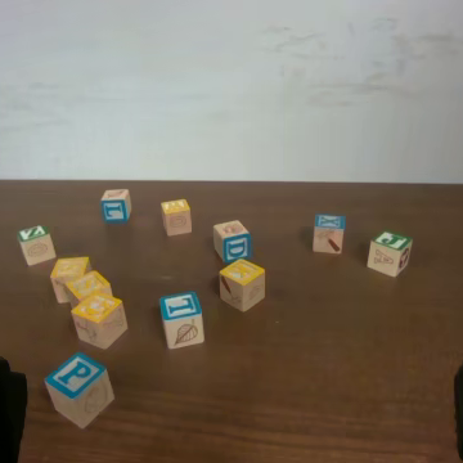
**Question:** The pale block at <77, 385> — how wide is it in reality (mm)?
**Answer:** 42

**Question:** What distance is the pale block at <77, 385> from the camera at (mm)?
**Answer:** 270

